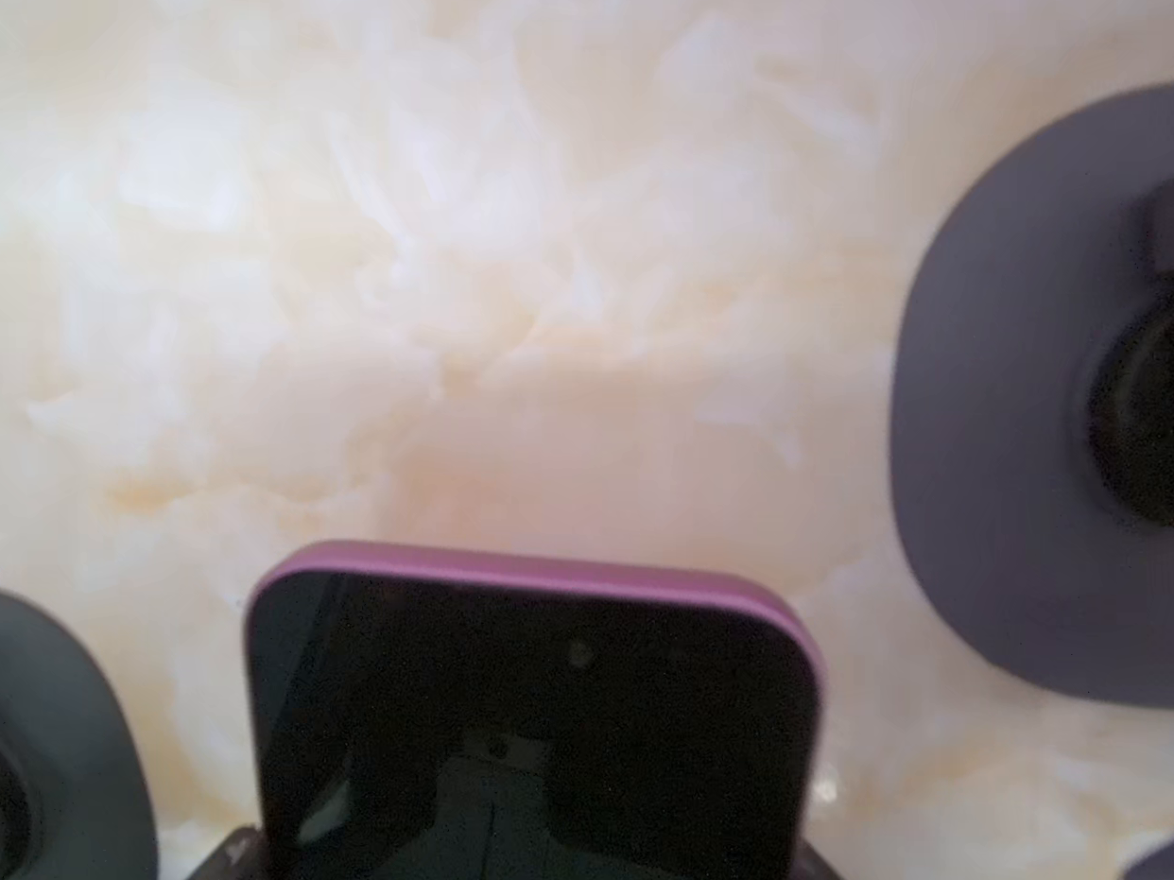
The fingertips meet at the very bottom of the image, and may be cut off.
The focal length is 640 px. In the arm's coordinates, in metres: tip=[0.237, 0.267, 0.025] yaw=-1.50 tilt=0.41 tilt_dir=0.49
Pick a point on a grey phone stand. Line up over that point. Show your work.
Grey phone stand: at (1058, 540)
Spot straight below the gripper: (498, 861)
Error right in the image ≈ 0.080 m
Error up in the image ≈ 0.043 m
Image right, in the arm's axes = (cos(yaw), sin(yaw)) = (cos(-1.50), sin(-1.50)) = (0.071, -0.997)
Image up, in the arm's axes = (-sin(yaw), cos(yaw)) = (0.997, 0.071)
Move = error right * image right + error up * image up = 0.080 * (0.071, -0.997) + 0.043 * (0.997, 0.071) = (0.049, -0.077) m
New position = tip + move = (0.237, 0.267) + (0.049, -0.077) = (0.286, 0.190) m
Distance to move = sqrt(0.049^2 + (-0.077)^2) = 0.091 m
Lined up before moving (within 0.02 m)? 0.091 >= 0.02, so no
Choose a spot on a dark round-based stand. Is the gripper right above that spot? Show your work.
Dark round-based stand: at (45, 716)
Spot straight below the gripper: (498, 861)
Error right in the image ≈ -0.093 m
Error up in the image ≈ 0.008 m
Image right, in the arm's axes = (cos(yaw), sin(yaw)) = (cos(-1.50), sin(-1.50)) = (0.071, -0.997)
Image up, in the arm's axes = (-sin(yaw), cos(yaw)) = (0.997, 0.071)
Move = error right * image right + error up * image up = -0.093 * (0.071, -0.997) + 0.008 * (0.997, 0.071) = (0.001, 0.093) m
New position = tip + move = (0.237, 0.267) + (0.001, 0.093) = (0.238, 0.360) m
Distance to move = sqrt(0.001^2 + 0.093^2) = 0.093 m
Lined up (within 0.02 m)? 0.093 >= 0.02, so no
